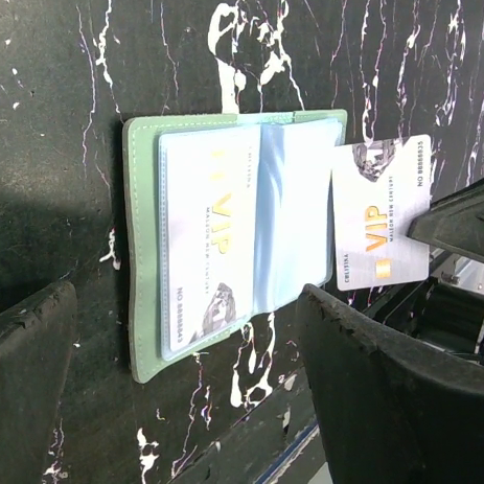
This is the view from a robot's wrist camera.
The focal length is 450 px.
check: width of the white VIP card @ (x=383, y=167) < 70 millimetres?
yes

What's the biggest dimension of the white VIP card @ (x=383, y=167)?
83 millimetres

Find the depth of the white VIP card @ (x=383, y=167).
244 millimetres

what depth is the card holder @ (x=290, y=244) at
234 millimetres

